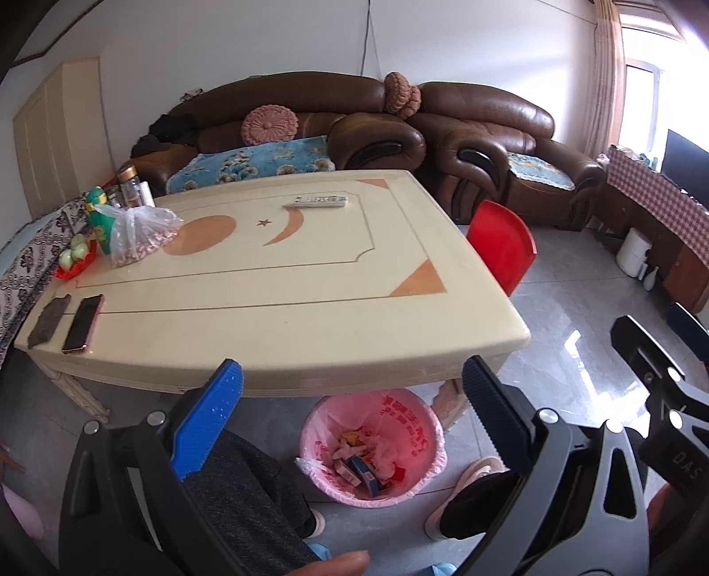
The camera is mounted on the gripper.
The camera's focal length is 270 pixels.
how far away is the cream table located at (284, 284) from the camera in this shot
Roughly 463 mm.
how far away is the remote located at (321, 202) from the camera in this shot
Roughly 685 mm.
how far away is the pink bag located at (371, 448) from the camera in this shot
Roughly 584 mm.
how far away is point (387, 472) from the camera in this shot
Roughly 536 mm.
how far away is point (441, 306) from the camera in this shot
Roughly 422 mm.
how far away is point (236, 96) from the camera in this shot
Roughly 1439 mm.
